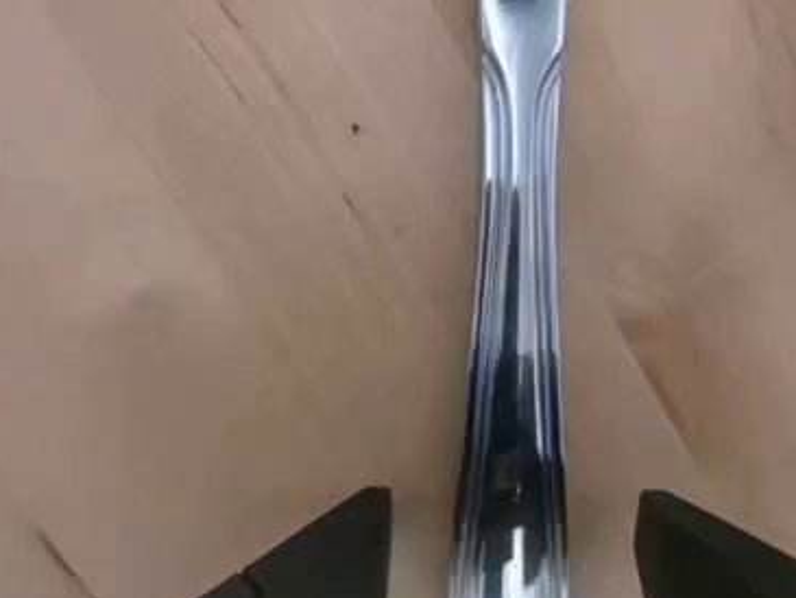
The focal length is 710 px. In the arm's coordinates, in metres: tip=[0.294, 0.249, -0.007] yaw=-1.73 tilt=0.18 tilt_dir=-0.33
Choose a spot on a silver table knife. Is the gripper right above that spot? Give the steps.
Silver table knife: at (511, 516)
Where the gripper would land: (526, 517)
Gap right in the picture ≈ -0.002 m
Gap up in the picture ≈ 0.000 m
Picture right, in the arm's axes = (cos(yaw), sin(yaw)) = (cos(-1.73), sin(-1.73)) = (-0.159, -0.987)
Picture up, in the arm's axes = (-sin(yaw), cos(yaw)) = (0.987, -0.159)
Move = gap right × picture right + gap up × picture up = -0.002 × (-0.159, -0.987) + 0.000 × (0.987, -0.159) = (0.000, 0.002) m
New position = tip + move = (0.294, 0.249) + (0.000, 0.002) = (0.294, 0.251) m
Length of the move = √(0.000² + 0.002²) = 0.002 m
Lined up (within 0.02 m)? 0.002 < 0.02, so yes
